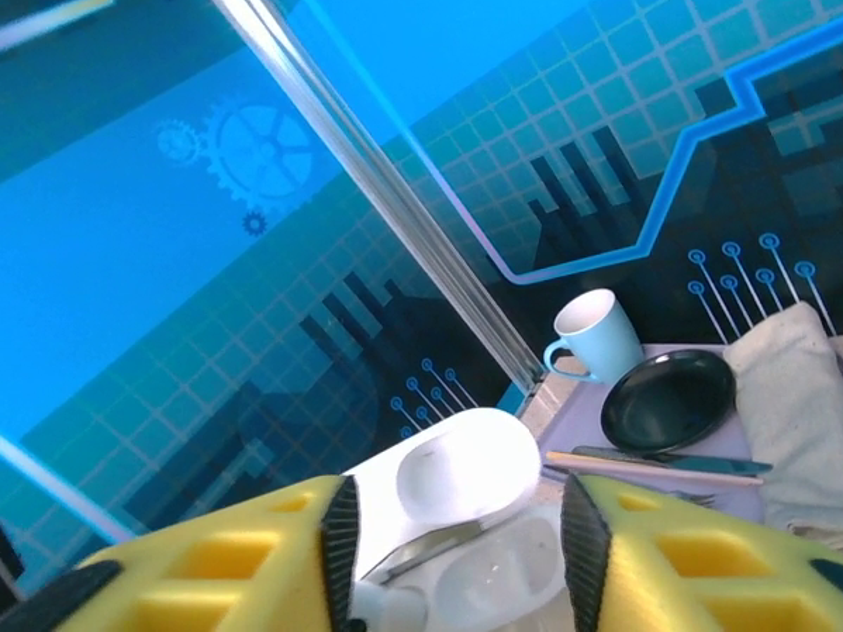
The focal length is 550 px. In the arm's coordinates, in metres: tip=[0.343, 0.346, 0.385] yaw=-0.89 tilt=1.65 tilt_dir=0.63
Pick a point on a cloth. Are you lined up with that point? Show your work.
Cloth: at (824, 494)
Going straight down, the gripper lands at: (509, 559)
Gap right in the picture ≈ 0.098 m
Gap up in the picture ≈ 0.256 m
Picture right, in the arm's axes = (cos(yaw), sin(yaw)) = (cos(-0.89), sin(-0.89)) = (0.629, -0.777)
Picture up, in the arm's axes = (-sin(yaw), cos(yaw)) = (0.777, 0.629)
Move = gap right * picture right + gap up * picture up = 0.098 * (0.629, -0.777) + 0.256 * (0.777, 0.629) = (0.261, 0.085) m
Goal = tip + move = (0.343, 0.346) + (0.261, 0.085) = (0.604, 0.431) m
Length of the move = sqrt(0.261^2 + 0.085^2) = 0.274 m
Lined up (within 0.02 m)? 0.274 >= 0.02, so no
